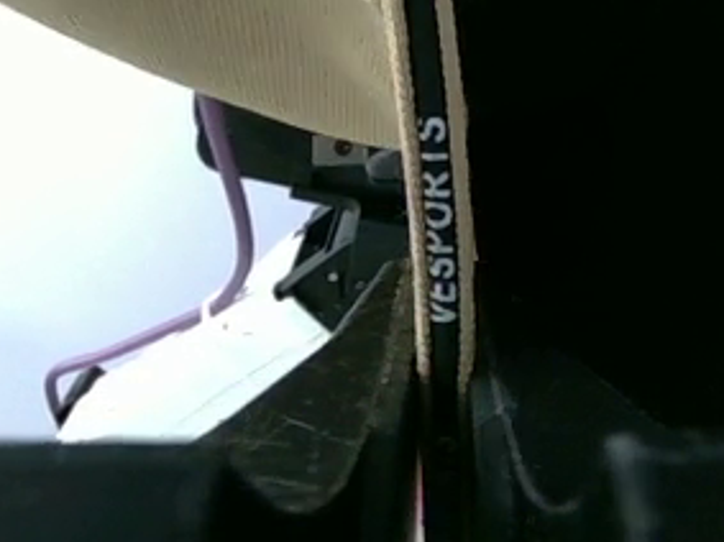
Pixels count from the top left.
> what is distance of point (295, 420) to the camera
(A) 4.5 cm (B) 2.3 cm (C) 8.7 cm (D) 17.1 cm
C
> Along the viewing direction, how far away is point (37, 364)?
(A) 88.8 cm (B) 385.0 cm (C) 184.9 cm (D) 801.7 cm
A
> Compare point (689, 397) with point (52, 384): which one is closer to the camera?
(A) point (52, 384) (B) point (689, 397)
B
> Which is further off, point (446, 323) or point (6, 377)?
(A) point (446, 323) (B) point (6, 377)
B
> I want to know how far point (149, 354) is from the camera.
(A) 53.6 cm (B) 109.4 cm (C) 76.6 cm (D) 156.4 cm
A
